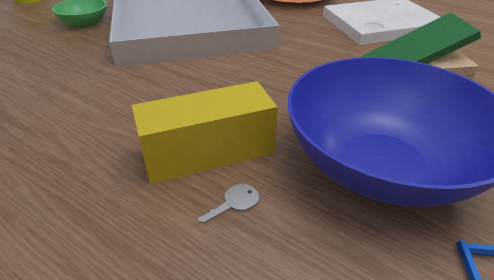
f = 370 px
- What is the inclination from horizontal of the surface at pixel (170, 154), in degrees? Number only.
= 90
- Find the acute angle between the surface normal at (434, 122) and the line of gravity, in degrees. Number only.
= 45
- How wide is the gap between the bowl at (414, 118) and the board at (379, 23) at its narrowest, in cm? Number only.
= 17.3
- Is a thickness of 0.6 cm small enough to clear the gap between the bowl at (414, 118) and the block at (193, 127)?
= yes
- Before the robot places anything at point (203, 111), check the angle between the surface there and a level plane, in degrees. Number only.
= 0
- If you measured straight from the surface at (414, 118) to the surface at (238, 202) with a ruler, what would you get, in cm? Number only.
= 20.2
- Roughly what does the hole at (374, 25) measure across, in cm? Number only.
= 2.9
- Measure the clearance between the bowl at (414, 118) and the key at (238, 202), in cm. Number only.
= 5.2
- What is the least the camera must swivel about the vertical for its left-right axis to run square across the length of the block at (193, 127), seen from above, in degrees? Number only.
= 70
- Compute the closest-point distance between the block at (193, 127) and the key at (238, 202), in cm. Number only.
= 3.0
